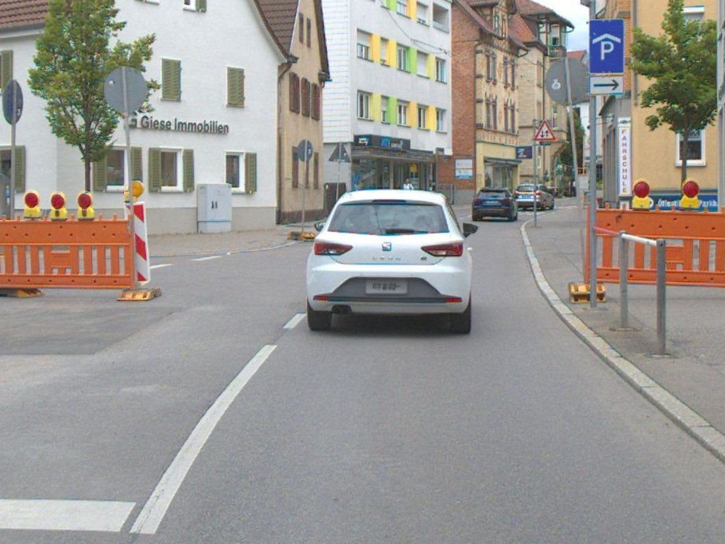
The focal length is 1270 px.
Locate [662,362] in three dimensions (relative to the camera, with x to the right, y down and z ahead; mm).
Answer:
(2522, 713, 10829)

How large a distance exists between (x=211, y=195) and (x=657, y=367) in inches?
1105

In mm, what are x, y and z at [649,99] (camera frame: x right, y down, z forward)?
(7753, -4442, 34364)

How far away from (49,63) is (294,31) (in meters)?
17.3

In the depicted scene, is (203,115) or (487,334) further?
(203,115)

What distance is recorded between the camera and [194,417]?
8.26 m

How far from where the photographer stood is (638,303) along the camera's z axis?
15596mm

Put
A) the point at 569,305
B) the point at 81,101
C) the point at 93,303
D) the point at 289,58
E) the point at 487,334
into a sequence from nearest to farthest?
the point at 487,334, the point at 569,305, the point at 93,303, the point at 81,101, the point at 289,58

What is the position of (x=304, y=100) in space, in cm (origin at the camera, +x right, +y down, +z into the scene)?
(-230, -641, 4949)

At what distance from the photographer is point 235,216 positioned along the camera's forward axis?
39094 mm

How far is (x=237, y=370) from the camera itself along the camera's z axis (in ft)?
34.2

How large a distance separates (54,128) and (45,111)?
567 mm

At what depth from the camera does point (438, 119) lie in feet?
261

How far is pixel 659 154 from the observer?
42186mm

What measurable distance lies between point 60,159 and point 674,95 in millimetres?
16679

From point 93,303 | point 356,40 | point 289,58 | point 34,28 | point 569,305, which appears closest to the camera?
point 569,305

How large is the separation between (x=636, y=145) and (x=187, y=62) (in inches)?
604

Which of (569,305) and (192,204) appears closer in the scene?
(569,305)

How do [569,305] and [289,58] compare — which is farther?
[289,58]

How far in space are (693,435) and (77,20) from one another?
24.7 m

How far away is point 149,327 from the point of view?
13838 millimetres

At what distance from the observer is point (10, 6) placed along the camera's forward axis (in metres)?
35.1

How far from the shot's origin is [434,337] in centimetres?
1284
